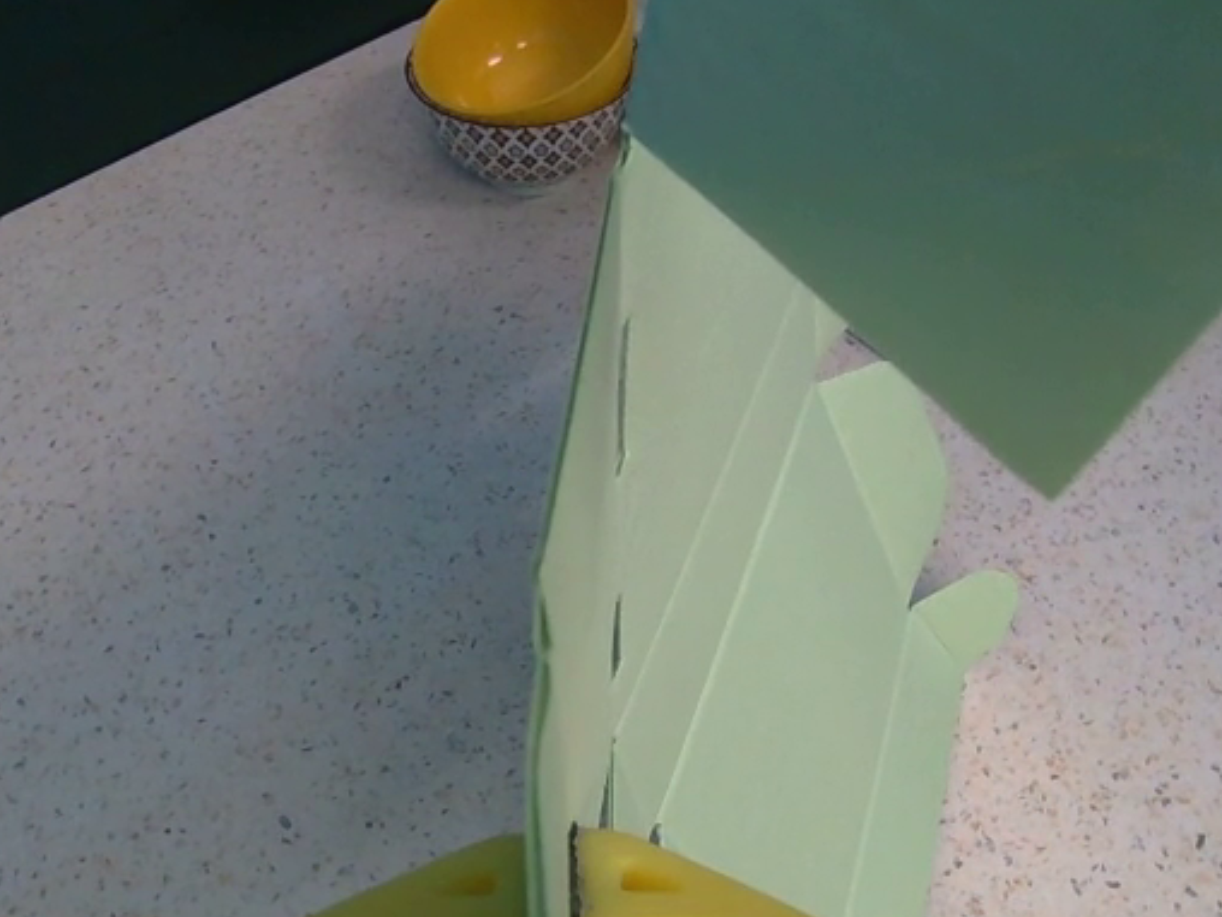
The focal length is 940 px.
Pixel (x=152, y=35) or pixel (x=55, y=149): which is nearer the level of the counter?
pixel (x=55, y=149)

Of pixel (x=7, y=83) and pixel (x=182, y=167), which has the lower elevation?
pixel (x=182, y=167)

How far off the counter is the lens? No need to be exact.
32 centimetres

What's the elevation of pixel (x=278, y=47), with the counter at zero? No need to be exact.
2 centimetres

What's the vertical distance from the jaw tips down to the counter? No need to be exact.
22 centimetres

